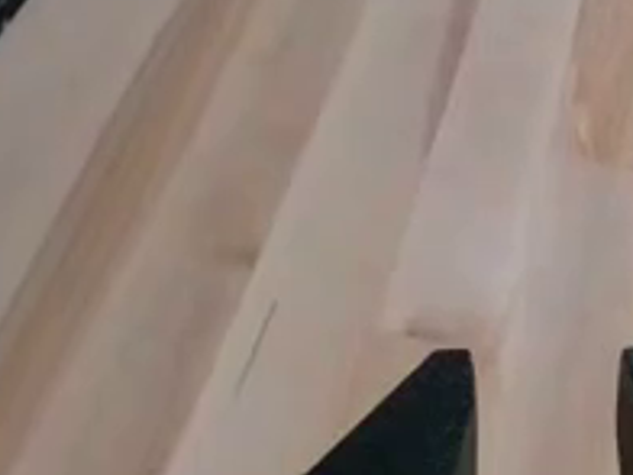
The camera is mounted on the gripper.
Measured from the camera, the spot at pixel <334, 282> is 364 mm away.
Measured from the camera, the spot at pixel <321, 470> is 78 mm away.
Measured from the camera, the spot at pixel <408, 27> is 448 mm away.
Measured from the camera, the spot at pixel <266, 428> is 331 mm away.
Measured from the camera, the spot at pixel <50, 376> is 348 mm away.
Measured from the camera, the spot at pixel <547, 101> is 415 mm away.
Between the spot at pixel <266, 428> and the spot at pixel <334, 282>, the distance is 59 mm.
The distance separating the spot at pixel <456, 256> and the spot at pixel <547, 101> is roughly 88 mm.
